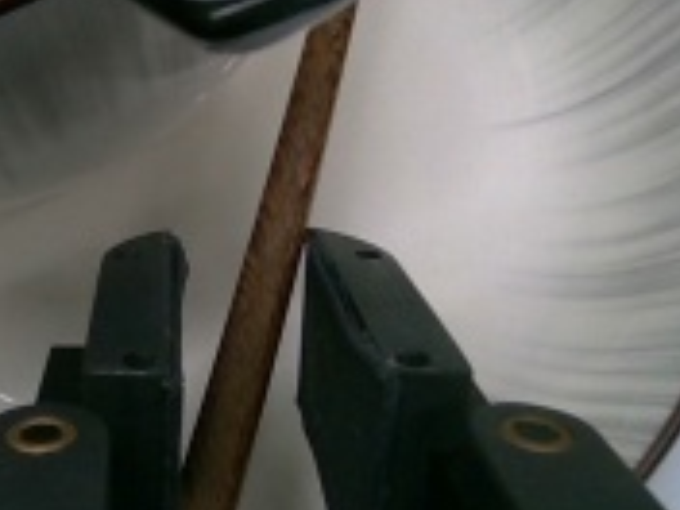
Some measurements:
From this vantage point, how far off is the surface at [562, 419]? Give it in meters. Leave out the unit.
0.08
Between the surface at [500, 469] and the surface at [283, 492], how much farther out is the latter? Give it in meters. Leave out the unit.
0.05
Camera-wise, the surface at [198, 210] or the surface at [36, 25], which is closer?
surface at [36, 25]
I want to know how far the surface at [365, 481] is from the camera. Give it in meters. Leave out the unit.
0.08
What's the as-the-crow-flies distance from the surface at [171, 442] to the surface at [365, 481]? Give it in meters. Leave out the unit.
0.02
Tell me the distance from the viewpoint to the surface at [171, 442]. Give it in meters. Leave out the unit.
0.07
Distance, the surface at [36, 25] to the surface at [500, 469]? Give it in meters. Leave out the unit.
0.06
